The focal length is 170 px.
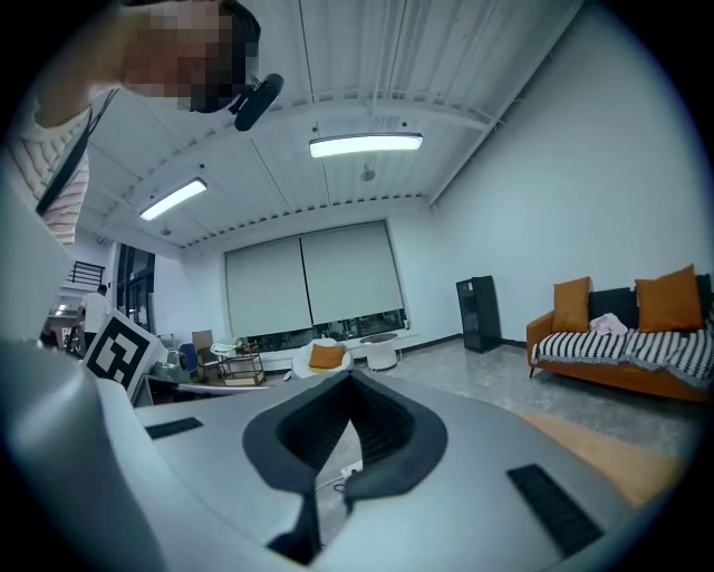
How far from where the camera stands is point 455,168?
6.542 ft

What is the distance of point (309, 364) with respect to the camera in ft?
7.65

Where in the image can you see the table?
[614,457]

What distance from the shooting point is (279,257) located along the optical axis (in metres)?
3.10

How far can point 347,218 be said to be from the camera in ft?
10.02

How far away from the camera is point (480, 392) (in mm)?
1150

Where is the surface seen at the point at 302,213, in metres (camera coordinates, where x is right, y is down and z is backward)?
(-0.940, -1.448, -2.978)

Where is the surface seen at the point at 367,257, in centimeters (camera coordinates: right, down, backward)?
(28.5, -62.3, -316.3)

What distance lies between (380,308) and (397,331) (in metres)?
0.51

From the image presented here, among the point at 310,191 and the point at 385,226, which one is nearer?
the point at 310,191

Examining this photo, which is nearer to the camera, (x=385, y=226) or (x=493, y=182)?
(x=493, y=182)

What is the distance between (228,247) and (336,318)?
2664mm

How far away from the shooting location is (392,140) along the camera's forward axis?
4.410 feet

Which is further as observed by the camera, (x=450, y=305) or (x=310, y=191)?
(x=450, y=305)

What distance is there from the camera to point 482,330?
191.9cm

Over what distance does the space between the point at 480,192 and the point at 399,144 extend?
136.8 cm

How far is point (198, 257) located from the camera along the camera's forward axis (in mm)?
2912

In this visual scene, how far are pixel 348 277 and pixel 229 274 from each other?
8.110ft
